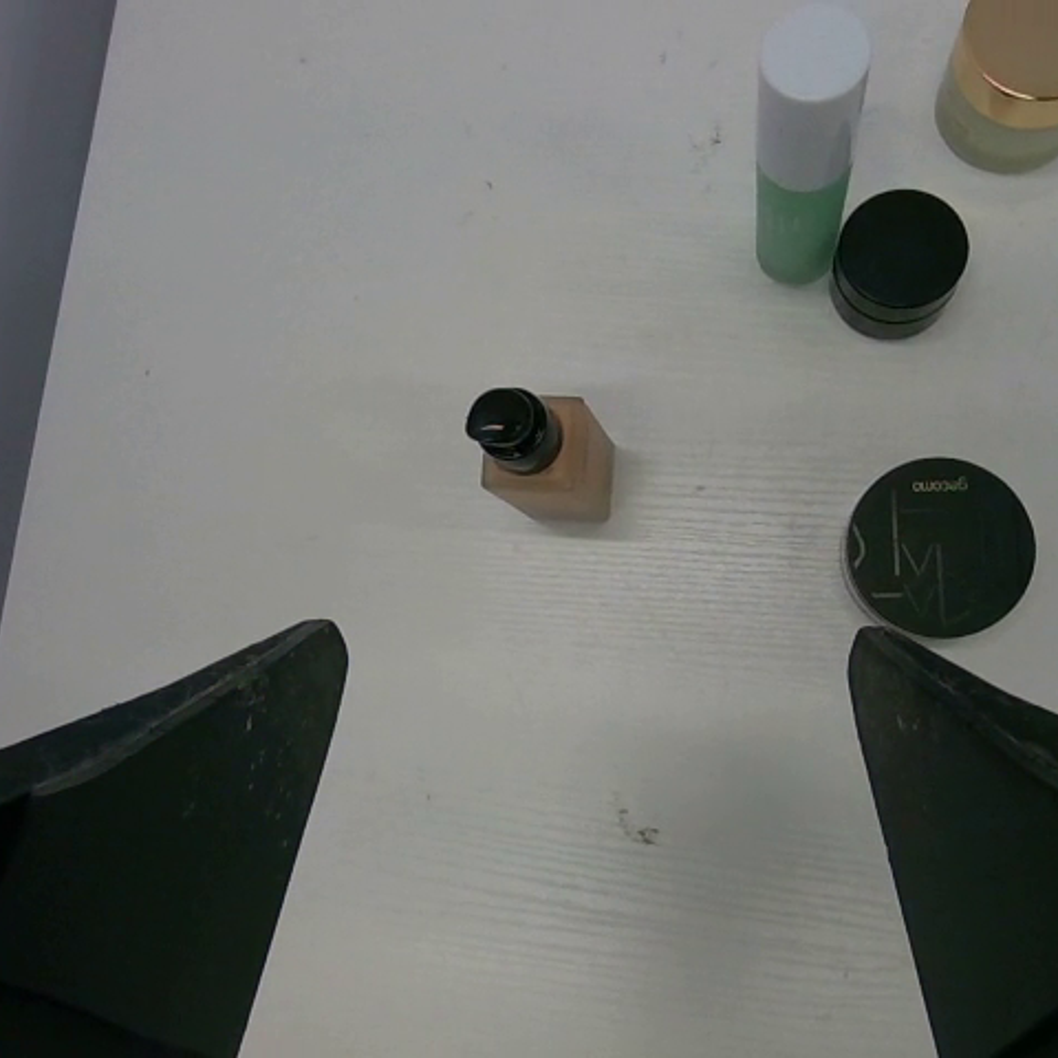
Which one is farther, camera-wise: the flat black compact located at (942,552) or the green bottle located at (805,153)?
the flat black compact
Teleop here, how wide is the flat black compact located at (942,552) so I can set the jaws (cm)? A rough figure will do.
approx. 6 centimeters
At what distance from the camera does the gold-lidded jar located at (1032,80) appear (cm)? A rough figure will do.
approx. 29 centimeters
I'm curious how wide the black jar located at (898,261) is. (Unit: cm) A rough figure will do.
approx. 4 centimeters
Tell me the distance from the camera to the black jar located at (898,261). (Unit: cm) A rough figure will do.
approx. 30 centimeters
